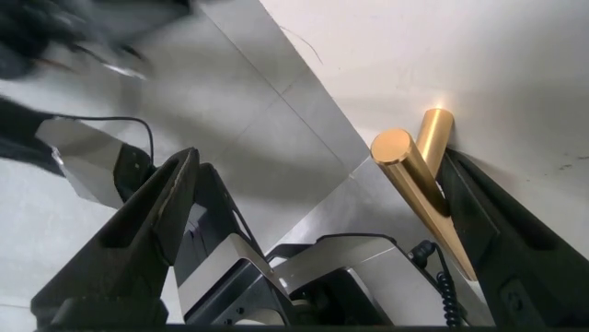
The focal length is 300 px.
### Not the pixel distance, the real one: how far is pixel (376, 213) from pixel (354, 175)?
14.0 cm

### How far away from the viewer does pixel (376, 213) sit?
87.7 cm

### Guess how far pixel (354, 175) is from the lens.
95.2 cm

